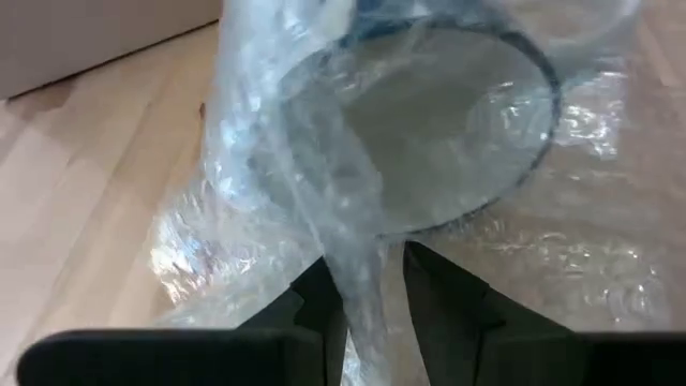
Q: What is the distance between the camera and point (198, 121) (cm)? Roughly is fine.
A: 21 cm
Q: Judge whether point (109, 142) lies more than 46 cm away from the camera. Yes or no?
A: no
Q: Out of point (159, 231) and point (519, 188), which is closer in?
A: point (519, 188)
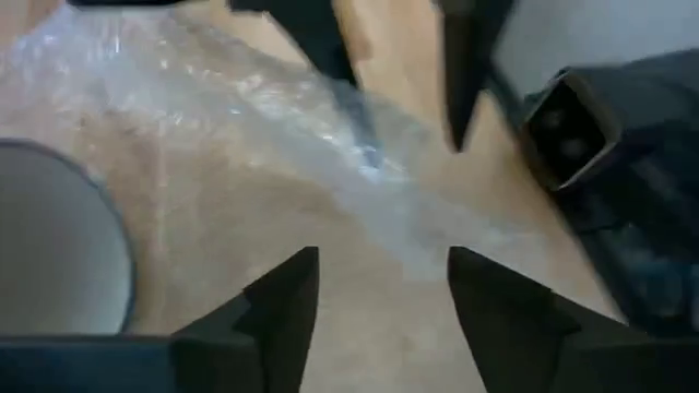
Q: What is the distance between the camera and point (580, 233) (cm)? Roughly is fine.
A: 18 cm
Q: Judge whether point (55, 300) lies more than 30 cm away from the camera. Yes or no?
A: no
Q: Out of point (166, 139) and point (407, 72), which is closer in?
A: point (166, 139)
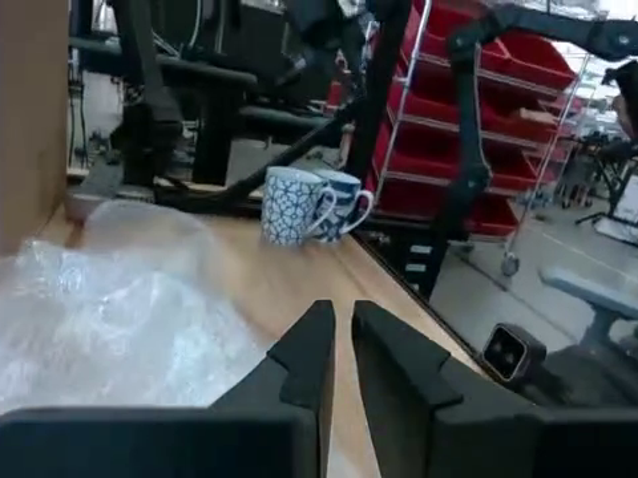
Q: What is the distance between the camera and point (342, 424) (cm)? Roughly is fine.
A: 31 cm
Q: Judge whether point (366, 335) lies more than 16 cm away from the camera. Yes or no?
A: no
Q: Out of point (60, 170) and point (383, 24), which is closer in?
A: point (60, 170)
